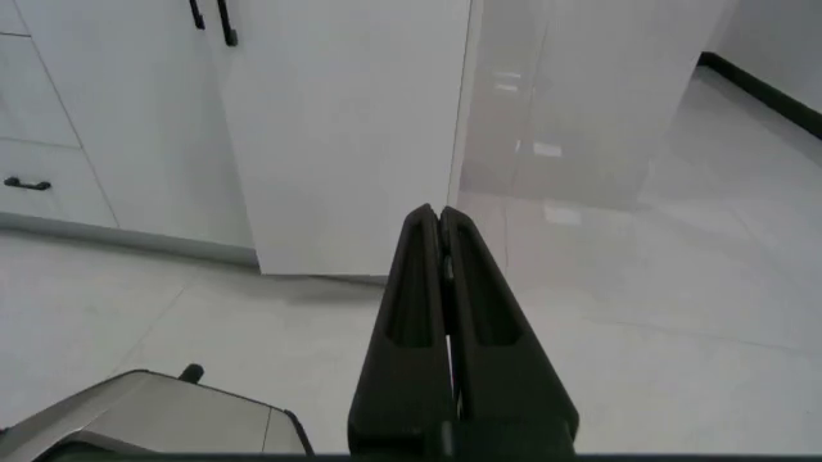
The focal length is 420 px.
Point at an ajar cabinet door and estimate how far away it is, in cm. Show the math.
Pixel: (347, 128)
Endpoints: (231, 135), (452, 138)
Size in pixels = sqrt((452 - 231)^2 + (138 - 135)^2) = 221 px
Actual size: about 42.8 cm
Distance = focal length * actual size / size in pixels = 420 * 42.8 / 221 = 81.3 cm
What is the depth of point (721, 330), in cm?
96.1
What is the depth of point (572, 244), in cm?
117.3
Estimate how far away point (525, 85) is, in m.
1.248
